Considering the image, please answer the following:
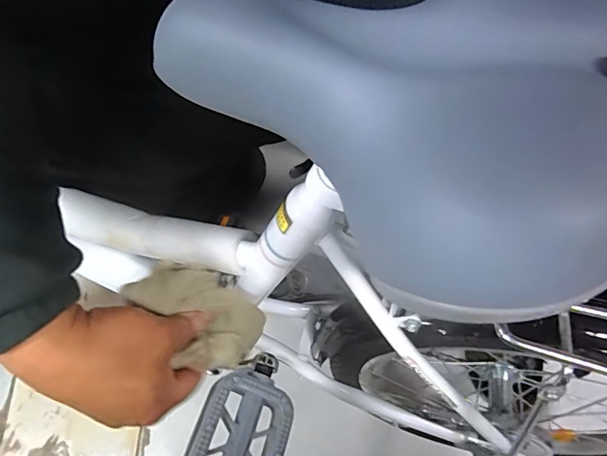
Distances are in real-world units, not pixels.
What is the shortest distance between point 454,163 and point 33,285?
0.755 ft

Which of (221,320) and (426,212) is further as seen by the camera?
(221,320)

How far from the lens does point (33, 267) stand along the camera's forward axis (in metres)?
0.256

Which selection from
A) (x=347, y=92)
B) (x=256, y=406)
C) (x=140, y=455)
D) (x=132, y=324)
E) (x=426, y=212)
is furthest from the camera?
(x=140, y=455)

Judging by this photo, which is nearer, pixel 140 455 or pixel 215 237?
pixel 215 237

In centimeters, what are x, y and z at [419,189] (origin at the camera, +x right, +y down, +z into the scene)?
(4.7, -1.6, 18.7)

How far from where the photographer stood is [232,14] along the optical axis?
0.222 m

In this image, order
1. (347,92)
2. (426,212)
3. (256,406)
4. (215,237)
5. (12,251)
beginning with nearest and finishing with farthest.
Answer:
(426,212), (347,92), (12,251), (256,406), (215,237)

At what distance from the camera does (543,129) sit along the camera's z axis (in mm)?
165

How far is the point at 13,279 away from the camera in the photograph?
24.9 centimetres

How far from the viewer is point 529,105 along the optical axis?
174 millimetres

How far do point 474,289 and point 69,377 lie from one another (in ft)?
0.771

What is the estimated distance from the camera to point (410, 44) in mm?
212

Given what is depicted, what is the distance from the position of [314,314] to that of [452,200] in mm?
355

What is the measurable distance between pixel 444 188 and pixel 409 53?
0.069 metres

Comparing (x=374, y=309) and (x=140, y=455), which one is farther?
(x=140, y=455)

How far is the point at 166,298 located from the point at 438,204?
9.78 inches

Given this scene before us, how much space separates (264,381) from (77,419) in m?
0.472

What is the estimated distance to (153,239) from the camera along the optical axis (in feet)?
1.315

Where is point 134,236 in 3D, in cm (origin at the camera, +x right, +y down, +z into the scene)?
(-15.0, 0.7, 40.6)

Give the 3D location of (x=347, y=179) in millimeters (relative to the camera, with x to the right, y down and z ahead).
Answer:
(20, -22, 205)

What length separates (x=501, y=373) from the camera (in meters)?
0.512

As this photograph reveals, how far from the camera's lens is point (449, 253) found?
0.577ft
